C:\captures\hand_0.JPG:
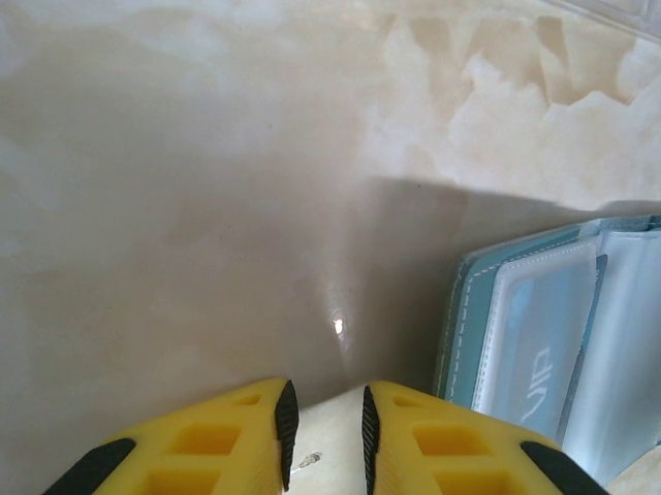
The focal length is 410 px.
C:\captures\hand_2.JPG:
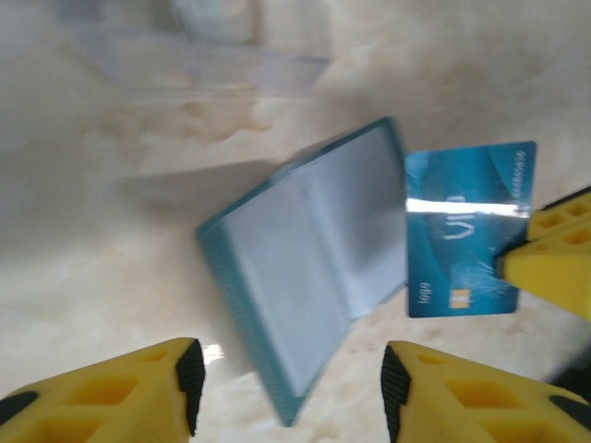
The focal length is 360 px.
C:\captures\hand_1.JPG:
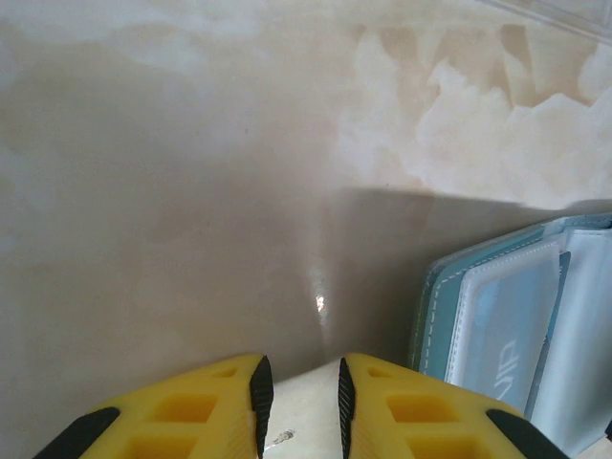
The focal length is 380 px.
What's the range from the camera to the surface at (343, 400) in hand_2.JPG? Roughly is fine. 22 centimeters
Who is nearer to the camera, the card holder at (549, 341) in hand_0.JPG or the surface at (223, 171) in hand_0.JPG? The surface at (223, 171) in hand_0.JPG
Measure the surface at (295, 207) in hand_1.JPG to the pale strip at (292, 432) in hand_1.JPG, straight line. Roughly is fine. 6 centimeters
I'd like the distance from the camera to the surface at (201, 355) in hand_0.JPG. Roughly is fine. 8 centimeters
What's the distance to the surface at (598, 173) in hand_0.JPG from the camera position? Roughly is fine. 12 centimeters
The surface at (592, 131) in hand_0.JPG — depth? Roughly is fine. 11 centimeters
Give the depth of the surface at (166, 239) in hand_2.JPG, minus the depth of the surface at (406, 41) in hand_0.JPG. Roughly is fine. 8 centimeters
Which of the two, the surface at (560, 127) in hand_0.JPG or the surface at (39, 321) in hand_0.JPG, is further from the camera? The surface at (560, 127) in hand_0.JPG
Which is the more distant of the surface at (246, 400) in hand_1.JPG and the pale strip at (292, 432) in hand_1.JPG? The pale strip at (292, 432) in hand_1.JPG
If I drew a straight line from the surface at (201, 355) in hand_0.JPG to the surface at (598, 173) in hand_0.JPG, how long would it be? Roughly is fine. 12 centimeters
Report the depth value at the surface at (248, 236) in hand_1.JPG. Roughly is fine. 8 centimeters
